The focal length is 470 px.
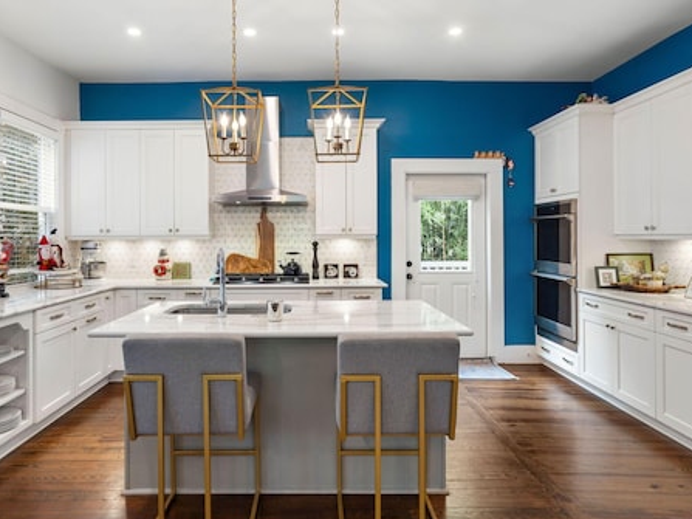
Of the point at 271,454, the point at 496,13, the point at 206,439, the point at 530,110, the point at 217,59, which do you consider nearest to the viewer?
the point at 206,439

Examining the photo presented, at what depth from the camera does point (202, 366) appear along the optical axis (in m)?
1.90

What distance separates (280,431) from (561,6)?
3502mm

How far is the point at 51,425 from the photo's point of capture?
3.36 meters

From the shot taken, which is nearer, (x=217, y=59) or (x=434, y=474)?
(x=434, y=474)

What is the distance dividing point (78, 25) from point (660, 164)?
4.65 metres

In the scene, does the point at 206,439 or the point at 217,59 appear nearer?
the point at 206,439

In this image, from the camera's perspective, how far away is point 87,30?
140 inches

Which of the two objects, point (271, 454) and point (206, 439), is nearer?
point (206, 439)

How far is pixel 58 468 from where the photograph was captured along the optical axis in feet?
8.96

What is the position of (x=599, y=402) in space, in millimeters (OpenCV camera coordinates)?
(2080, 1173, 4128)

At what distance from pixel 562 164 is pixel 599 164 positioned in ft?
1.10

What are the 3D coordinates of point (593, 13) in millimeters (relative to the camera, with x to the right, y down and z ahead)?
(1845, -1853, 3645)

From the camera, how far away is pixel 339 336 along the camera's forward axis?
201cm

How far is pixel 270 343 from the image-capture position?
8.09 feet

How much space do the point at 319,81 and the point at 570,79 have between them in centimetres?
266

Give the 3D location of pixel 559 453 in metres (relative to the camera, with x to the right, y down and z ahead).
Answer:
(1.34, 1.23, 3.16)

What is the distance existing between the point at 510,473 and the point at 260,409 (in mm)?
1521

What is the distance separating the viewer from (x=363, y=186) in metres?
4.76

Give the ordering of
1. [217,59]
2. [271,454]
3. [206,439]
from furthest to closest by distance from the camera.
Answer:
[217,59], [271,454], [206,439]

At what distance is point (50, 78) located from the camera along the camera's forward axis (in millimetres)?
4247

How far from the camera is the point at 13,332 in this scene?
2960 mm

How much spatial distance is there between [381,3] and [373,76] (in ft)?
5.03
